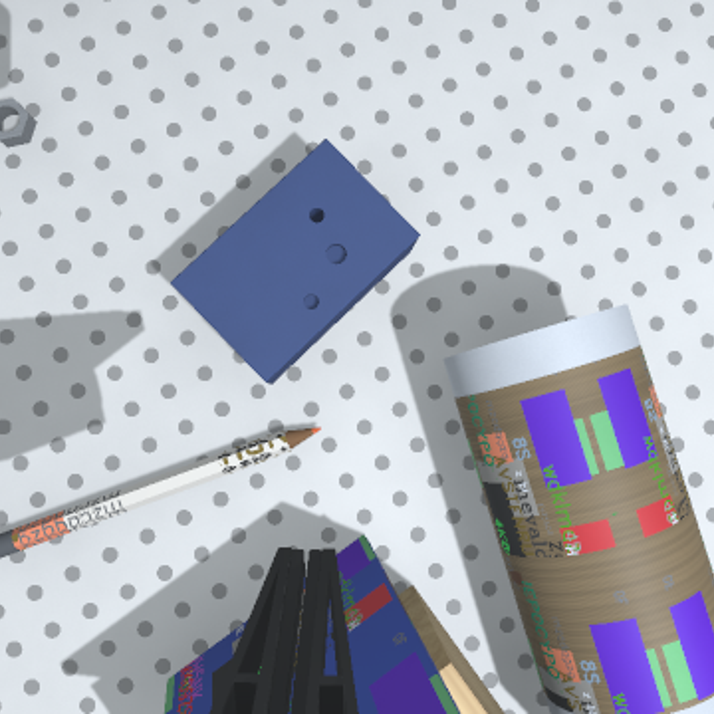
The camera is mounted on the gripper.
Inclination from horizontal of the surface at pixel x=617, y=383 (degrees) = 20
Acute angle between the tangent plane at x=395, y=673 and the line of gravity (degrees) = 16
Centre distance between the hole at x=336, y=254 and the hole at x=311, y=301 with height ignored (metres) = 0.02
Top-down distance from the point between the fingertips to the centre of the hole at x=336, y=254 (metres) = 0.09
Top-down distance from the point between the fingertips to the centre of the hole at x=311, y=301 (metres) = 0.07
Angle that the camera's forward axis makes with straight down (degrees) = 5
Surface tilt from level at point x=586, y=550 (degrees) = 25
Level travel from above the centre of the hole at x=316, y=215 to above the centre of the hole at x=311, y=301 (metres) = 0.03
